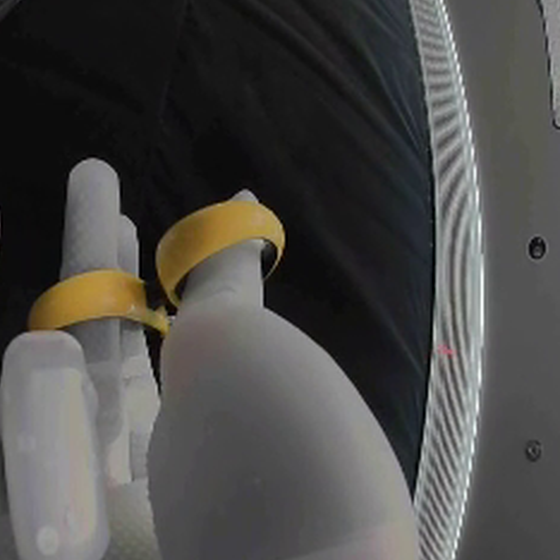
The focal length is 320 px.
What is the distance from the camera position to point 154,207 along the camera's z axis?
671mm

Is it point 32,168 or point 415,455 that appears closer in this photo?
point 32,168

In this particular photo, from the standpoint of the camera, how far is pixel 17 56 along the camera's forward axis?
1.542ft

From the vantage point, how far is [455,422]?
1304mm

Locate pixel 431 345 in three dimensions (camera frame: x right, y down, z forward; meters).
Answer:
(0.723, 0.226, 1.466)

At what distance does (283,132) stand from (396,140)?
2.276 feet

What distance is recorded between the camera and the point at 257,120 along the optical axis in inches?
34.85

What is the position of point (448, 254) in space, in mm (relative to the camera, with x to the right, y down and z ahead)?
(807, -106, 1481)

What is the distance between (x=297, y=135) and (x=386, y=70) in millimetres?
768

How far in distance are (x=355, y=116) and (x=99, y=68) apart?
922 millimetres

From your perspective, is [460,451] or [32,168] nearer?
[32,168]

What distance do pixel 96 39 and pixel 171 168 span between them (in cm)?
31.0

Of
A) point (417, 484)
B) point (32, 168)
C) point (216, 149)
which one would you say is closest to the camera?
point (32, 168)

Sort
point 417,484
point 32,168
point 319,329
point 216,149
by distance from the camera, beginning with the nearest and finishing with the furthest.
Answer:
point 32,168, point 216,149, point 319,329, point 417,484

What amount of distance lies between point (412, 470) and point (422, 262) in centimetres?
74.9

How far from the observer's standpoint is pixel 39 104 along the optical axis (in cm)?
50.3

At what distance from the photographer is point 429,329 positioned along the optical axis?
1470 millimetres

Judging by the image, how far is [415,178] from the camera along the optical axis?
4.851ft

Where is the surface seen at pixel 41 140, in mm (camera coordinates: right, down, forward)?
(-455, -244, 506)

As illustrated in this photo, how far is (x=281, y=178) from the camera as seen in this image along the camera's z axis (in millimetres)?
930

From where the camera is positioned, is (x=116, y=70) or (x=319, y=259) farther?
(x=319, y=259)

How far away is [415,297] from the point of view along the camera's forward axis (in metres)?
1.399

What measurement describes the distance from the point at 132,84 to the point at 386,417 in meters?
1.251
